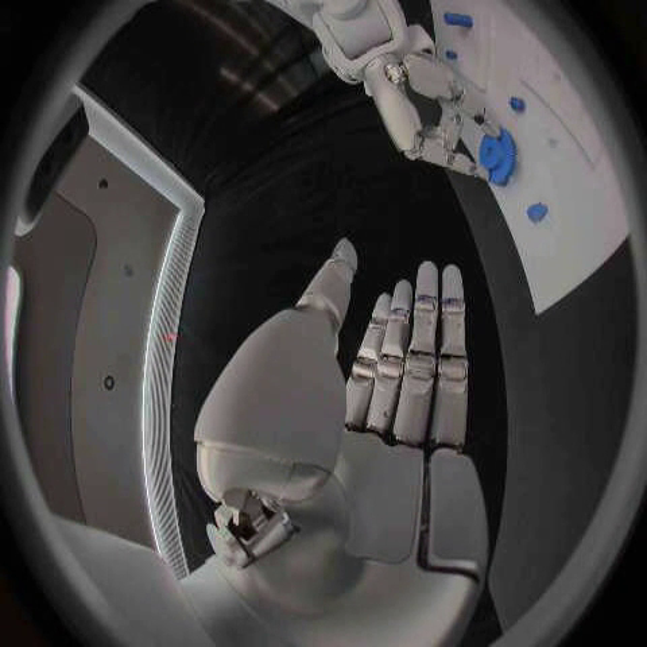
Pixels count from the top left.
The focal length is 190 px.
From the spot at 396,197, how far is the spot at 401,212?
A) 30.3 cm B) 14.7 cm C) 7.2 cm D) 3.5 cm
Answer: C)
Relative to the camera, is the spot at 426,231 nearer than the spot at 396,197?
A) No B) Yes
Answer: B)
From the camera, how far is the spot at 240,213?
A) 168.9 cm B) 104.8 cm
Answer: B)
